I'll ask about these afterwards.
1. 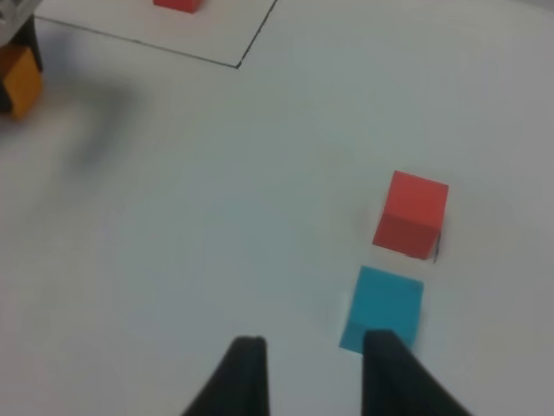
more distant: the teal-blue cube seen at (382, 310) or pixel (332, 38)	pixel (332, 38)
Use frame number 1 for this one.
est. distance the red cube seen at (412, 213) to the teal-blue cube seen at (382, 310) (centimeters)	8.0
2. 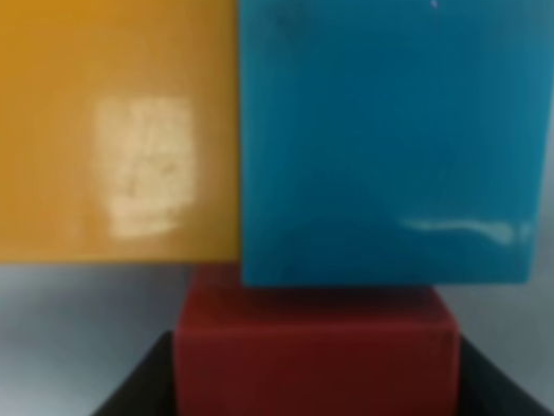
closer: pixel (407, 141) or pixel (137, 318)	pixel (407, 141)
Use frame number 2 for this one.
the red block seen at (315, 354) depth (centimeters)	9.6
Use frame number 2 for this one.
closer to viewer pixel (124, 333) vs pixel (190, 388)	pixel (190, 388)
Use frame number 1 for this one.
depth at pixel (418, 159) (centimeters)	49.0
